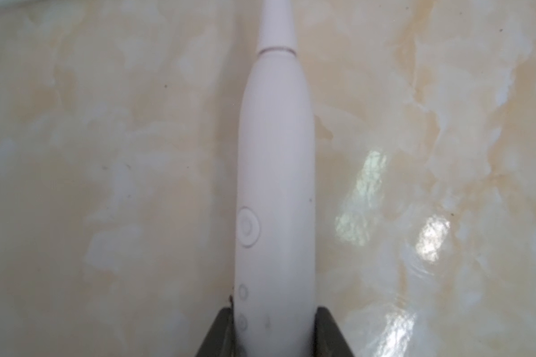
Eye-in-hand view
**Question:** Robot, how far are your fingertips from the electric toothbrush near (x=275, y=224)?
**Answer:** about 3.8 centimetres

